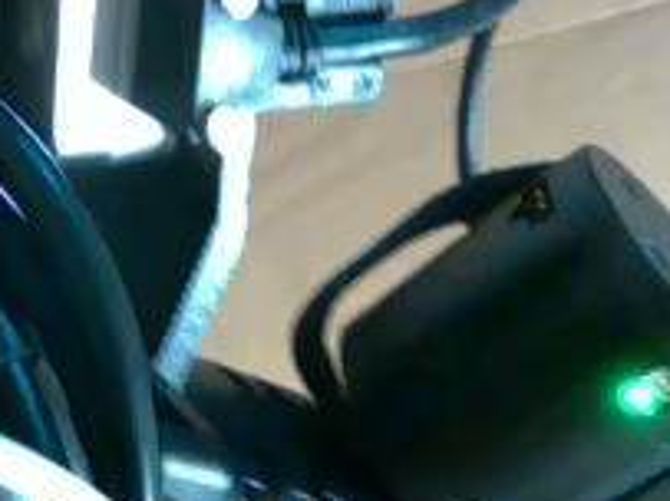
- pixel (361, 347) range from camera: 8.2 in
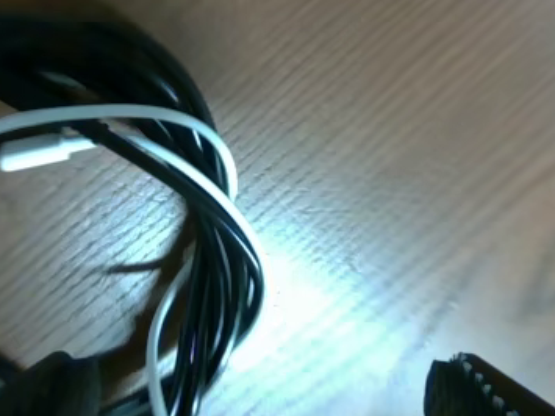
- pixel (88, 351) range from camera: 6.4 in
